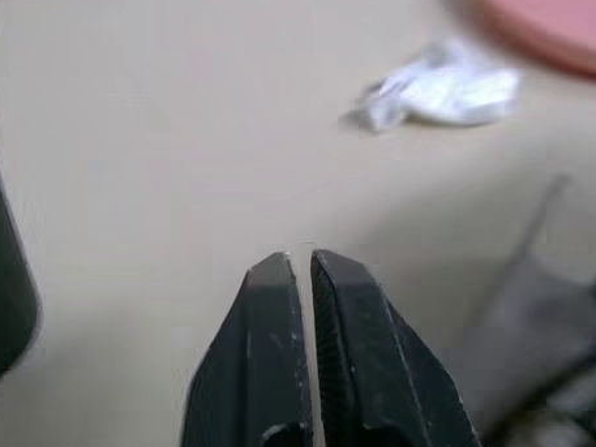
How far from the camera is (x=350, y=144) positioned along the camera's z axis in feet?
0.934

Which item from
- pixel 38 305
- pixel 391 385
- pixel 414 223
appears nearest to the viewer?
pixel 391 385

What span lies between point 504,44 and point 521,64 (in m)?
0.024

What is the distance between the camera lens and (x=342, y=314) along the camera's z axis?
0.245 ft

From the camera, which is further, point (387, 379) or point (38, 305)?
point (38, 305)

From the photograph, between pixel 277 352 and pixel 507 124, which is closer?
pixel 277 352

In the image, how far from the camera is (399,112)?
296mm

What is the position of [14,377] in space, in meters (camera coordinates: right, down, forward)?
(-0.102, 0.056, 0.177)

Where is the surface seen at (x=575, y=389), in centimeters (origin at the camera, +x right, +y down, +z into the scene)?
(10.6, 6.3, 20.5)

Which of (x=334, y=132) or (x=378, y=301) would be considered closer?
(x=378, y=301)

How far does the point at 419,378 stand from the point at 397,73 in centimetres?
28.7

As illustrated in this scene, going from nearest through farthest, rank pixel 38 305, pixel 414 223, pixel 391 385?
1. pixel 391 385
2. pixel 38 305
3. pixel 414 223

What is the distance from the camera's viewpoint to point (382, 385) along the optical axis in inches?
2.53

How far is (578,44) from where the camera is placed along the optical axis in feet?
1.125

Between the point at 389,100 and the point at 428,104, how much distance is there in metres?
0.024

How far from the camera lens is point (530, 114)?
327 mm

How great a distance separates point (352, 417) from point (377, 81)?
0.955 feet

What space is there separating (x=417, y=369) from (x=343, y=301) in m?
0.014

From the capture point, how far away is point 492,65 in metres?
0.357

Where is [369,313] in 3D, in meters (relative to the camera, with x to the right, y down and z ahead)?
(0.010, 0.013, 0.075)

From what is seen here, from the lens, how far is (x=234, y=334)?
2.87 inches

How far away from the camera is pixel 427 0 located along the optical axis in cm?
41.0

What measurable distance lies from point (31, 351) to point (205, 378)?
5.85 inches
